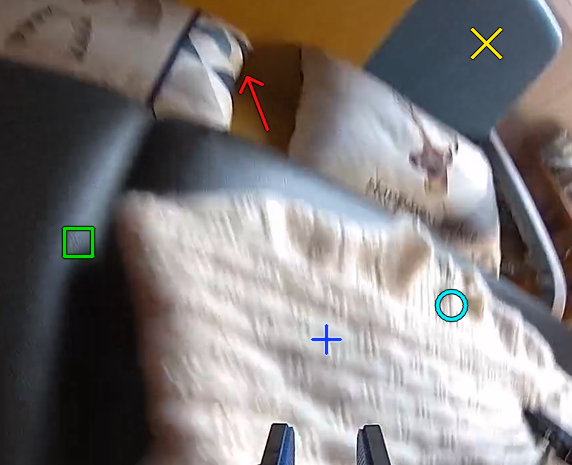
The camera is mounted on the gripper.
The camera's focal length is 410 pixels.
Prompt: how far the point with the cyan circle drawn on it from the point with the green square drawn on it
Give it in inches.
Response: 10.7

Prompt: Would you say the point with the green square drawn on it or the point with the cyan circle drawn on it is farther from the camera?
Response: point with the cyan circle drawn on it

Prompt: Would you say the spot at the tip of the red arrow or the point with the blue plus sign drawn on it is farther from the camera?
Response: spot at the tip of the red arrow

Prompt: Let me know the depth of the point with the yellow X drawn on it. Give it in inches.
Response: 29.3

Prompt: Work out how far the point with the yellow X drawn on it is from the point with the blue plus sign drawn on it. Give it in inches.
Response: 32.6

